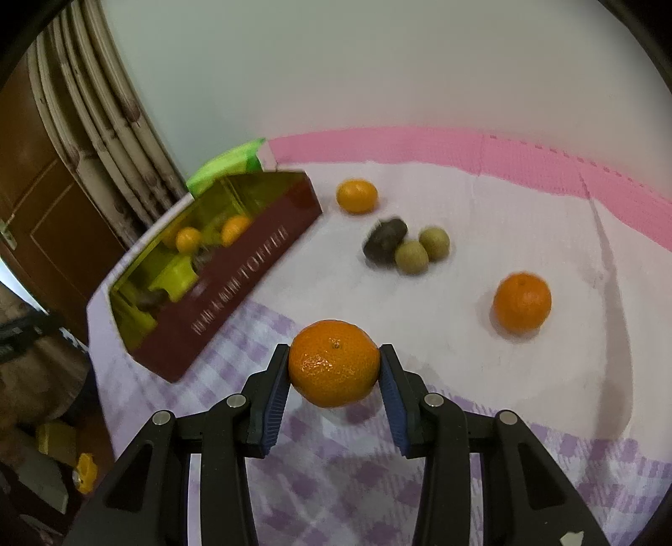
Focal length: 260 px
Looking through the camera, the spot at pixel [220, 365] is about 17.4 cm away.
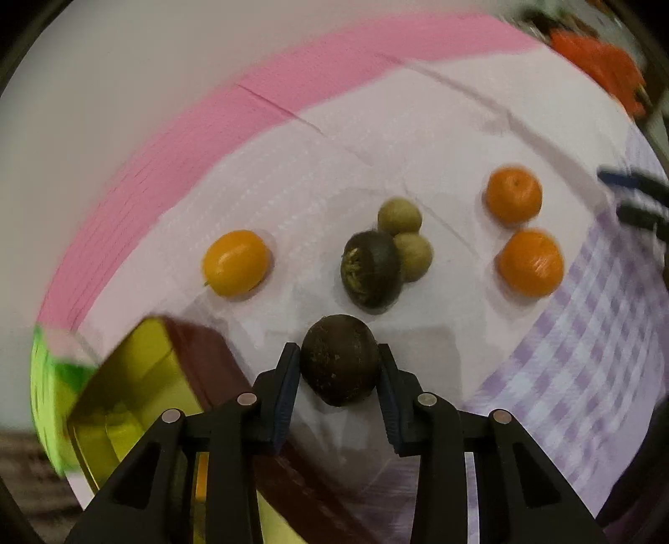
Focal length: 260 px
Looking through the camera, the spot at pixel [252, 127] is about 20.3 cm away.
